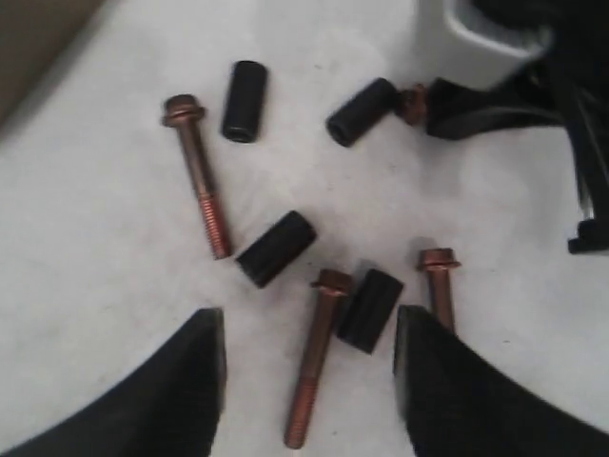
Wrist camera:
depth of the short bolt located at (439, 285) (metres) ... 0.21
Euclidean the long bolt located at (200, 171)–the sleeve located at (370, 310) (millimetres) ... 95
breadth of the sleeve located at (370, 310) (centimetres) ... 2
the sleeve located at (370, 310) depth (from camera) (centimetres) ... 20
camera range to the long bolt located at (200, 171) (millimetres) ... 205
